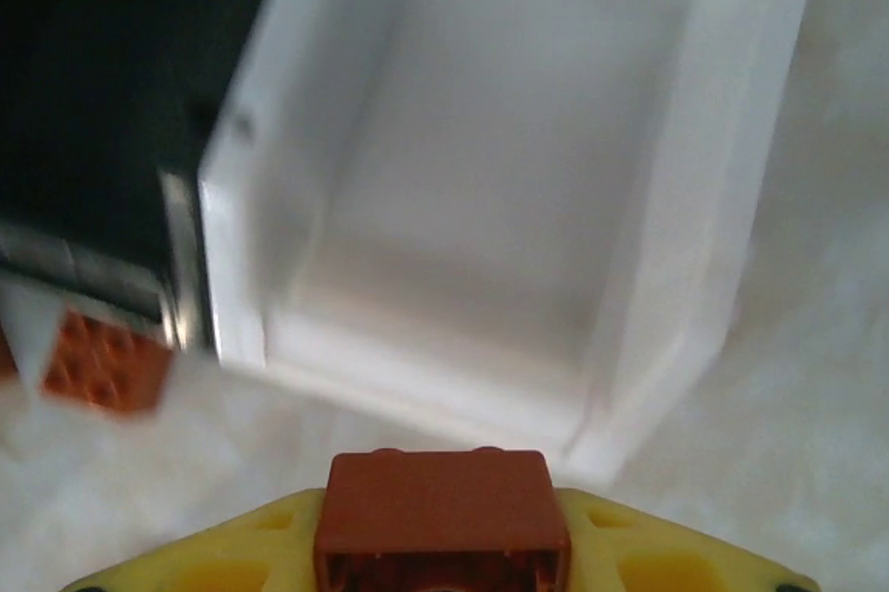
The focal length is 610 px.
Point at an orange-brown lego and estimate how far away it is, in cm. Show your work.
Position in the image: (444, 527)
Edge pixels: (314, 553), (569, 553)
Apparent size = 569 − 314 = 255 px
Physical size ≈ 3.1 cm
Depth = focal length × physical size ÷ apparent size = 610 × 3.1 ÷ 255 = 7.4 cm
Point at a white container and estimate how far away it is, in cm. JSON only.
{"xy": [506, 210], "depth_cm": 21.3}
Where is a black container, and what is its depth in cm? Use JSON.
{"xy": [73, 56], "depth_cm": 22.1}
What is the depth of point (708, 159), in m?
0.138
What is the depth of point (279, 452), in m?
0.207
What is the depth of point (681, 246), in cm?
14.1
